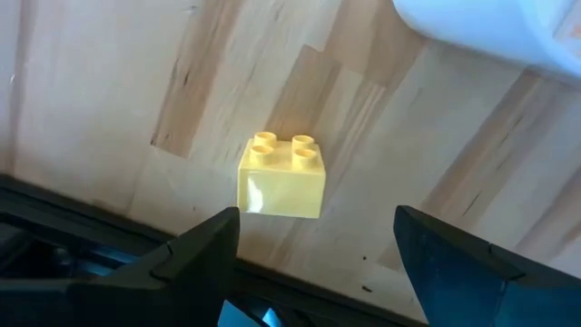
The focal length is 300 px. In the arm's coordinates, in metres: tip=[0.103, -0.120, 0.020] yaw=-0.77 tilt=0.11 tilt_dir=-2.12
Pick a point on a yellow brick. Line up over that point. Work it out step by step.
Yellow brick: pixel (282, 177)
Spot straight below the gripper: (319, 214)
Offset right in the image ≈ -0.014 m
Offset up in the image ≈ 0.016 m
Image right, in the arm's axes = (cos(yaw), sin(yaw)) = (cos(-0.77), sin(-0.77)) = (0.718, -0.696)
Image up, in the arm's axes = (-sin(yaw), cos(yaw)) = (0.696, 0.718)
Move = offset right × image right + offset up × image up = -0.014 × (0.718, -0.696) + 0.016 × (0.696, 0.718) = (0.001, 0.021) m
Goal = tip + move = (0.103, -0.120) + (0.001, 0.021) = (0.104, -0.099) m
Length of the move = √(0.001² + 0.021²) = 0.021 m
Already lined up (within 0.02 m)? 0.021 ≥ 0.02, so no
